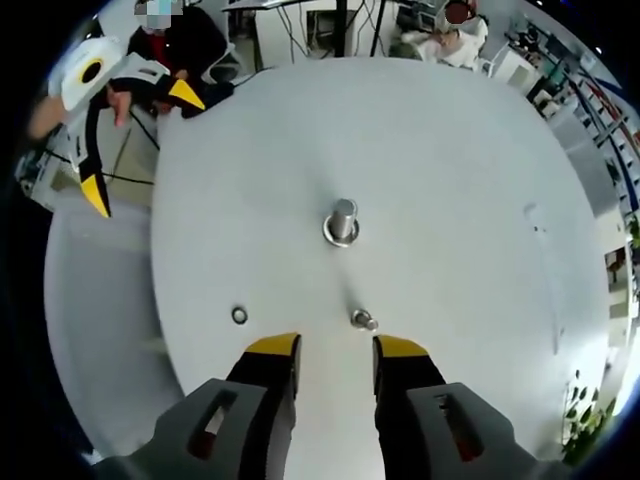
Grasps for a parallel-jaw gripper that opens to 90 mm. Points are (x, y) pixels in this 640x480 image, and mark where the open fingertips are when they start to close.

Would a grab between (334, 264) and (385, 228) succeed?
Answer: No

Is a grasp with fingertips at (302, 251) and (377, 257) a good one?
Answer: No

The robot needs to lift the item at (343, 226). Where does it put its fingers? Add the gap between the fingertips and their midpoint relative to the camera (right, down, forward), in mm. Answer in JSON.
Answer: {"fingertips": [[319, 219], [364, 229]], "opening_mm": 41, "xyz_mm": [14, -18, 187]}

